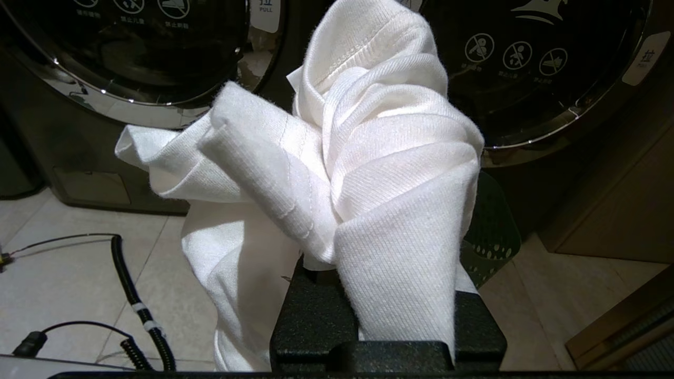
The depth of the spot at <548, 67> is 65 centimetres.
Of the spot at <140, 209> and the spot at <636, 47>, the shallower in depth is the spot at <636, 47>.
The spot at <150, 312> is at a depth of 74 centimetres.
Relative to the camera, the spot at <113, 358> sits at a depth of 66 centimetres.
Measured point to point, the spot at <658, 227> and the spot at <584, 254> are 19 centimetres apart.
